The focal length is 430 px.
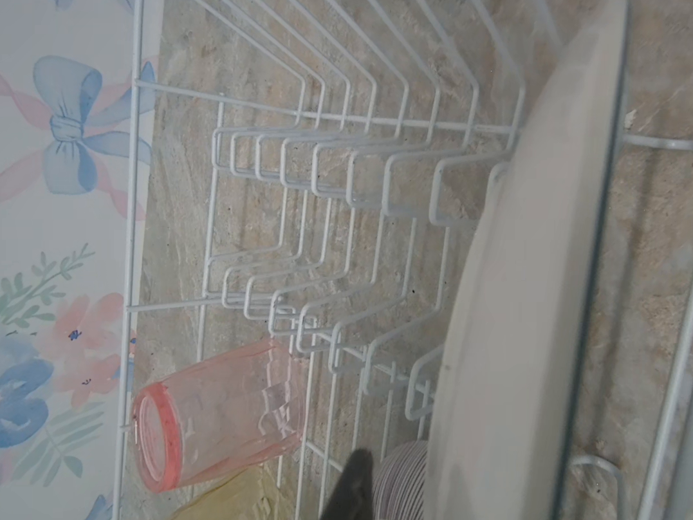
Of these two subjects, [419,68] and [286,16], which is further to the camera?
[286,16]

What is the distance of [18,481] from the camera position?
62.9 cm

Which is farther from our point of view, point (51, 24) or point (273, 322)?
point (51, 24)

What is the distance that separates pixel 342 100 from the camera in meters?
0.324

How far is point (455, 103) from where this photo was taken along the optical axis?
254 mm

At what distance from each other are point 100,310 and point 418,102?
52.2 centimetres

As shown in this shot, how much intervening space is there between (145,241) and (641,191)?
0.556 metres

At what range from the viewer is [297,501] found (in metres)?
0.371

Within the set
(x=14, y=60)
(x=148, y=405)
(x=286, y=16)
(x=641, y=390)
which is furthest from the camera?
(x=14, y=60)

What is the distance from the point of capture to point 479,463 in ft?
0.208

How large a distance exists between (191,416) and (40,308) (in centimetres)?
38.7

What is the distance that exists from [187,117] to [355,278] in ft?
0.946

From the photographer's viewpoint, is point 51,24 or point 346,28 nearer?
point 346,28

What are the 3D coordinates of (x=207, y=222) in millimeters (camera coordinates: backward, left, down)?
(-454, 132, -36)

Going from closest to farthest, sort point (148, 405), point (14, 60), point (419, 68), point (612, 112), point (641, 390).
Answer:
point (612, 112)
point (641, 390)
point (419, 68)
point (148, 405)
point (14, 60)

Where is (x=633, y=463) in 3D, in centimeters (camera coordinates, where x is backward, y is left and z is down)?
(-20.0, -14.1, 9.3)

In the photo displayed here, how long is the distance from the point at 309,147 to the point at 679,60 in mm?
257

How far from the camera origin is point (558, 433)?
0.058 m

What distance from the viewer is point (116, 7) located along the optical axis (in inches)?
20.69

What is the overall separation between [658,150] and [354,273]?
0.693ft

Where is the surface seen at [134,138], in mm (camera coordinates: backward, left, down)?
(-317, 141, -79)

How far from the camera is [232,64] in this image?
1.396 feet

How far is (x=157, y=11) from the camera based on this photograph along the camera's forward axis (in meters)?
0.541
